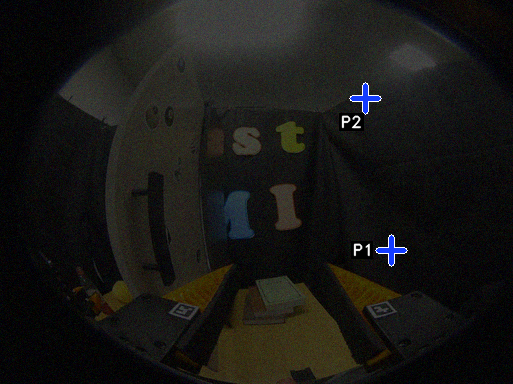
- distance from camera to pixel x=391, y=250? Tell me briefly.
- Approximately 52.5 centimeters.
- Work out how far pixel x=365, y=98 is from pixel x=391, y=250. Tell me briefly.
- About 90.4 centimeters, straight-line.
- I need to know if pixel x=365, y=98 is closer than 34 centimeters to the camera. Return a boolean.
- False
